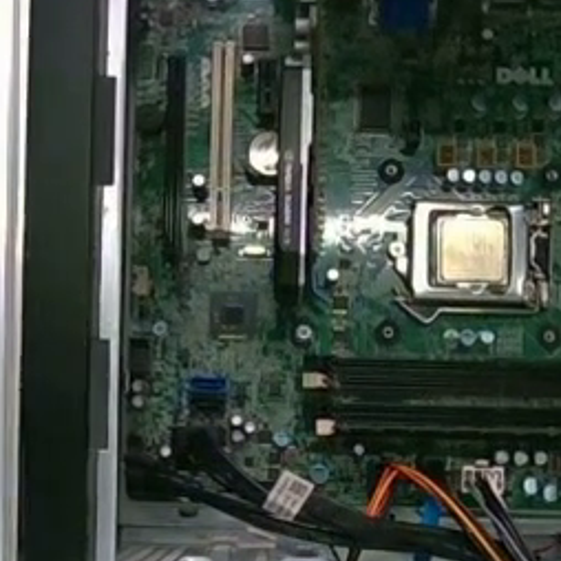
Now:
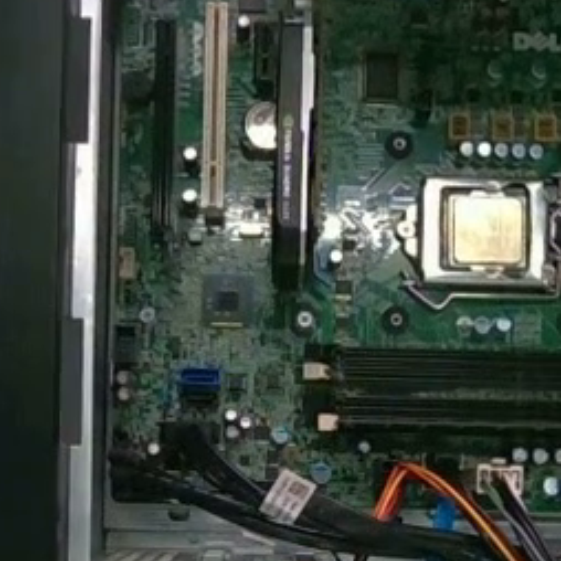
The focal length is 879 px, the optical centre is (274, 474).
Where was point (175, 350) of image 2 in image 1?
[185, 360]
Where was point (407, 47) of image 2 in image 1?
[399, 80]
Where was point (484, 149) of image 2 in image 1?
[469, 175]
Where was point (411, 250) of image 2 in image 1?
[402, 268]
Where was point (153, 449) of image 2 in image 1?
[165, 451]
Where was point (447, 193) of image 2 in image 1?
[435, 216]
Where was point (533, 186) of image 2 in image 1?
[514, 209]
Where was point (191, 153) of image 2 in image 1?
[199, 179]
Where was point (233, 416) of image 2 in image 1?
[238, 421]
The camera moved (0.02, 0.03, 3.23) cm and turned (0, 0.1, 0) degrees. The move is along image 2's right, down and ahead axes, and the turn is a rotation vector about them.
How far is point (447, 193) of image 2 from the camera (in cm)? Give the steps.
Match in image 1: (435, 216)
Lens distortion: small
With the camera's turn undone = (435, 216) rotated by (0, -0.1, 0) degrees = (433, 216)
Parallax in y = 216 - 193 = 23 px
Pixels from centre = 216 - 474 = -258 px
Depth = (focal length * move down - pixels from centre * move ahead) / parallax = (879 * 0.03 - (-258) * 3.23) / 23 = (26.37 - (-833.34)) / 23 = 859.71 / 23 = 37.4 cm
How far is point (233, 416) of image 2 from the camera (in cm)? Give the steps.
Match in image 1: (238, 421)
Lens distortion: small
With the camera's turn undone = (238, 421) rotated by (0, -0.1, 0) degrees = (236, 421)
Parallax in y = 421 - 416 = 5 px, too small to triangulate
Depth by eye: about 36.4 cm
